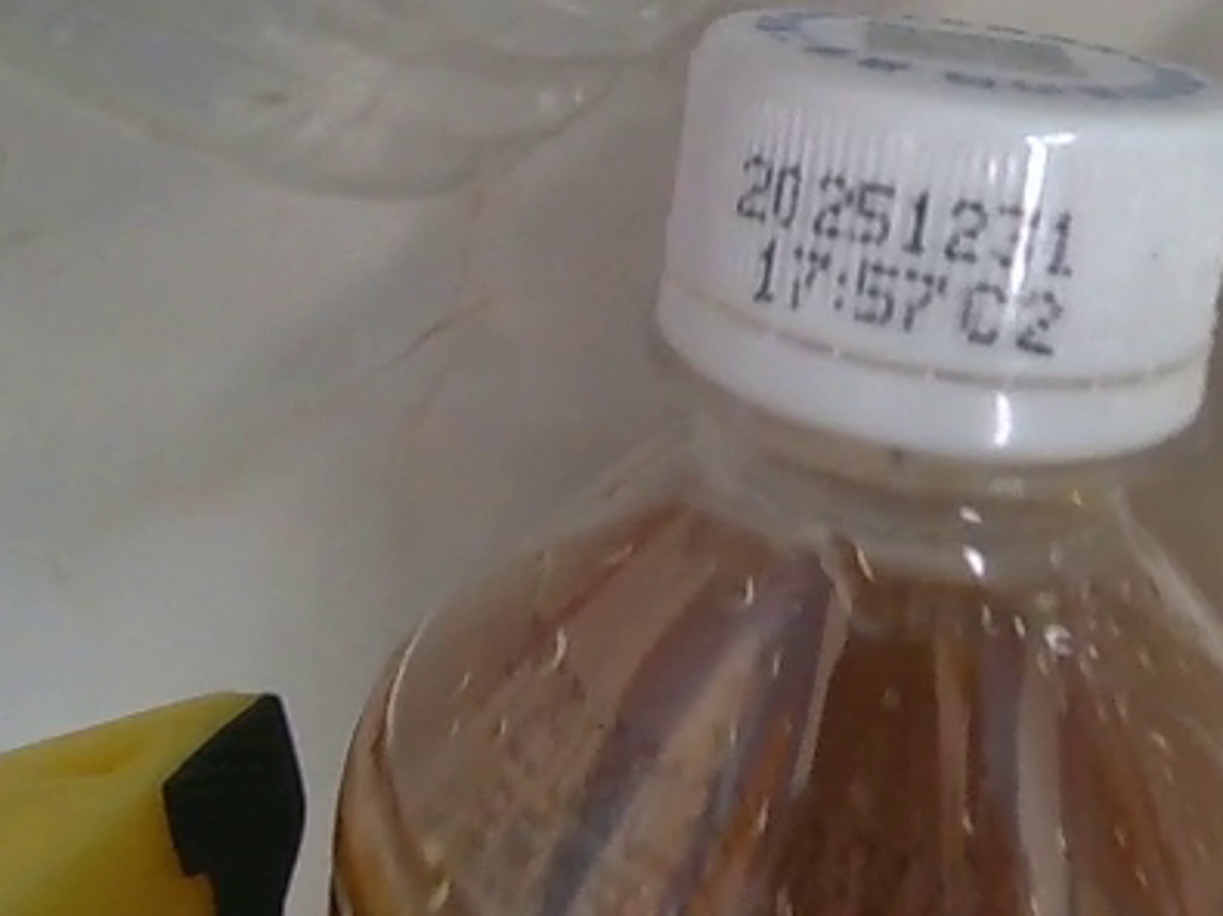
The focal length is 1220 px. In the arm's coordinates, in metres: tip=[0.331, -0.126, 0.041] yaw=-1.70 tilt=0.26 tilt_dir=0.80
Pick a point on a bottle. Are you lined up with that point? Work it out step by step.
Bottle: at (849, 738)
Going straight down, the gripper lands at: (831, 615)
Error right in the picture ≈ 0.008 m
Error up in the picture ≈ 0.017 m, ignoring height (the point only appears below the landing spot because of the viewpoint)
Picture right, in the arm's axes = (cos(yaw), sin(yaw)) = (cos(-1.70), sin(-1.70)) = (-0.129, -0.992)
Picture up, in the arm's axes = (-sin(yaw), cos(yaw)) = (0.992, -0.129)
Move = error right × picture right + error up × picture up = 0.008 × (-0.129, -0.992) + 0.017 × (0.992, -0.129) = (0.016, -0.010) m
New position = tip + move = (0.331, -0.126) + (0.016, -0.010) = (0.347, -0.136) m
Length of the move = √(0.016² + (-0.010)²) = 0.019 m
Lined up (within 0.02 m)? 0.019 < 0.02, so yes
